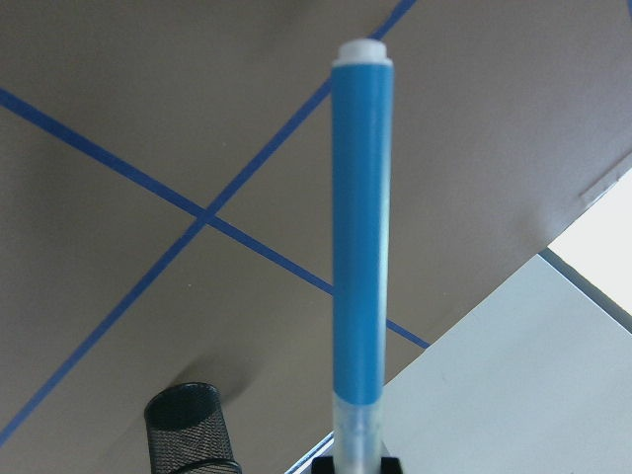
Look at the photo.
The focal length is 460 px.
(1) Quick one: pixel column 4, row 137 nearer the lens than pixel column 146, row 278? True or false?
Solution: True
(2) I need to know: is pixel column 246, row 312 nearer the camera than pixel column 55, row 248 is? True or false?
Solution: False
(3) Report the depth value at pixel column 239, row 380. (Unit: cm) Use a full sentence.
Solution: Pixel column 239, row 380 sits 53.6 centimeters from the camera.
(4) What is the depth value of pixel column 86, row 97, in cm? Use a full sentence.
Solution: Looking through the camera, pixel column 86, row 97 is about 29.7 centimeters away.
(5) Where along the depth axis is pixel column 113, row 330, counting from the camera, in cm? Use a full sentence.
Solution: The z-distance from the camera to pixel column 113, row 330 is 41.9 centimeters.
